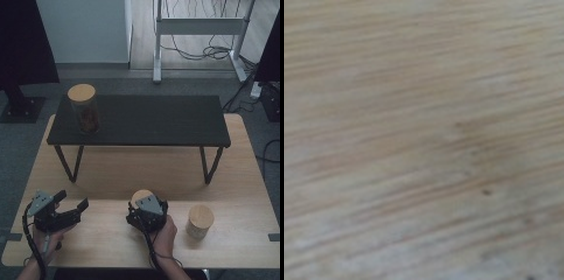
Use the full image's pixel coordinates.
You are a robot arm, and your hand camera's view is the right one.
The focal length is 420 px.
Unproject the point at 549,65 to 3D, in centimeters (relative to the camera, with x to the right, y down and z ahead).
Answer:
(2.2, -1.4, 8.1)

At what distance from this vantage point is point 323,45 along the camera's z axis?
0.07 m

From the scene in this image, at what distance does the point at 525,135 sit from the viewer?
6.9cm

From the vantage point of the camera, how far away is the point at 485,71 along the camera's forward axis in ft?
0.25

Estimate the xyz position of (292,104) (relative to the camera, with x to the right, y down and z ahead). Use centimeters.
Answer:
(-2.0, -0.6, 6.3)

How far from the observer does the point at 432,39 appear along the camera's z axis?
79 mm

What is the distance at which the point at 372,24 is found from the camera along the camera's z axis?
0.08m

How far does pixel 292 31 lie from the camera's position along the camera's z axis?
7.3cm

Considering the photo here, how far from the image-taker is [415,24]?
0.08 metres

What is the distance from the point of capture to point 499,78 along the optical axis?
0.08m
